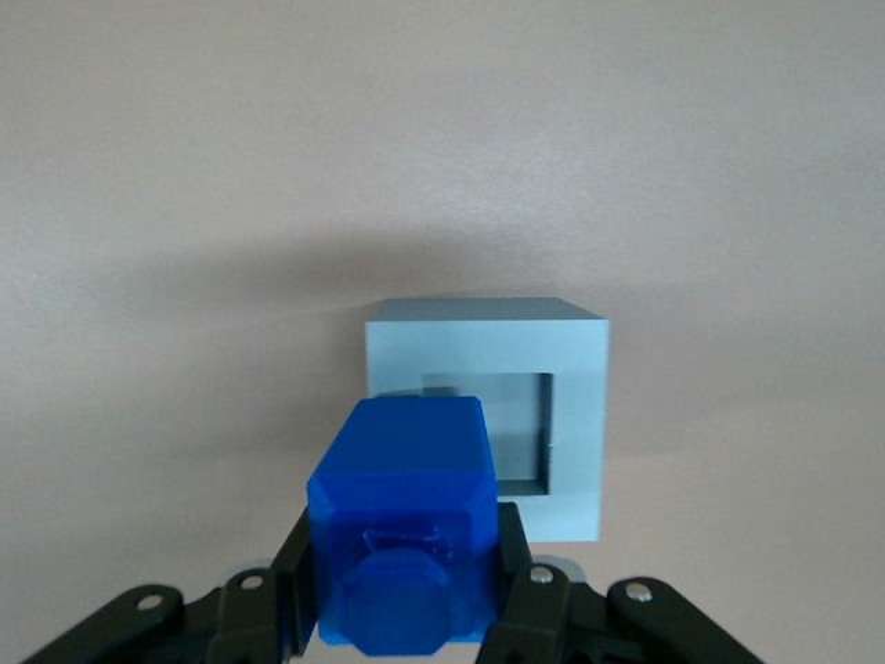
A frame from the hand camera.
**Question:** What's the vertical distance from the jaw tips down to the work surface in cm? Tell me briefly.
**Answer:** The tips are 12.8 cm up.

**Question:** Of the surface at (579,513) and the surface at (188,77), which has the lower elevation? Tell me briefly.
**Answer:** It's the surface at (188,77).

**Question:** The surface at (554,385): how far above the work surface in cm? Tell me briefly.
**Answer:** Its height is 7.8 cm.

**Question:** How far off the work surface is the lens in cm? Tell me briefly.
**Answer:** The camera is at 27.2 cm.

